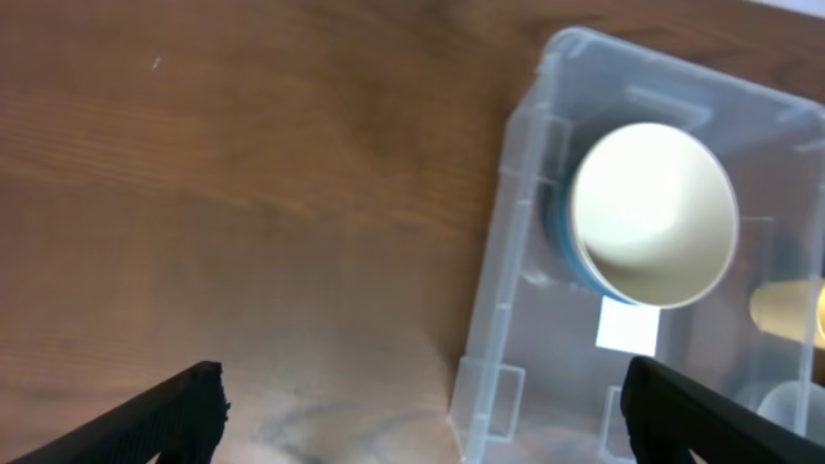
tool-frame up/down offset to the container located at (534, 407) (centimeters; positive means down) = 29
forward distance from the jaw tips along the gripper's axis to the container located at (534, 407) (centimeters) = 25
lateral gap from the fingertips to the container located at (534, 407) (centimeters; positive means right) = 13
